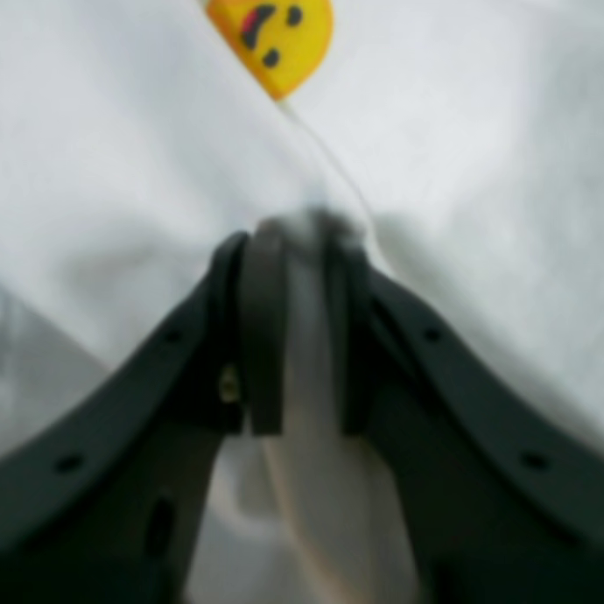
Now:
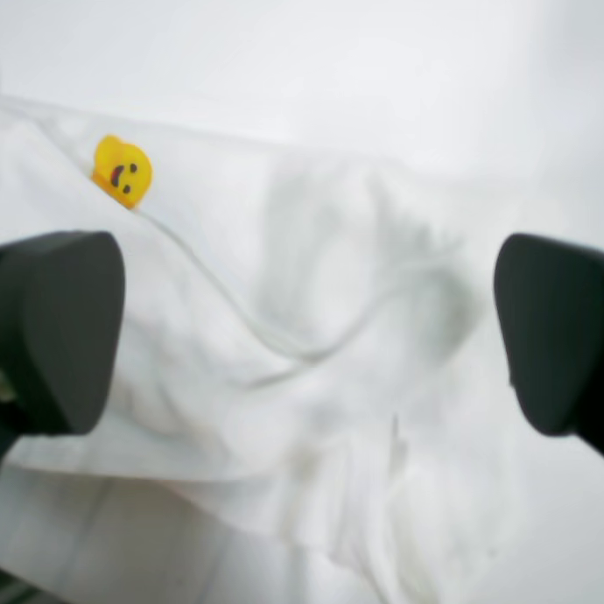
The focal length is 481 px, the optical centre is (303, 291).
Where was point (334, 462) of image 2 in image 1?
out of view
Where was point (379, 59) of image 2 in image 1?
out of view
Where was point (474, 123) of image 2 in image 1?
out of view
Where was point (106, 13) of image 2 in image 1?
out of view
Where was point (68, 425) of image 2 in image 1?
on the gripper
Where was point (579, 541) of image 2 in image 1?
out of view
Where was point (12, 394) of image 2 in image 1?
on the gripper
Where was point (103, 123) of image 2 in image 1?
out of view
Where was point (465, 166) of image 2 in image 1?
out of view
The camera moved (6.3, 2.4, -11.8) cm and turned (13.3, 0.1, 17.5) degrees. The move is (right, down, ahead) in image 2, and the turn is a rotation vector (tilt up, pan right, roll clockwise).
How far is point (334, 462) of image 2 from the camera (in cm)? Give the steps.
Match in image 1: out of view, so can't triangulate
Depth by eye ≈ 19.9 cm
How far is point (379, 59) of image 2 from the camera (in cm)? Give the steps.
Match in image 1: out of view, so can't triangulate
Depth by eye ≈ 20.1 cm
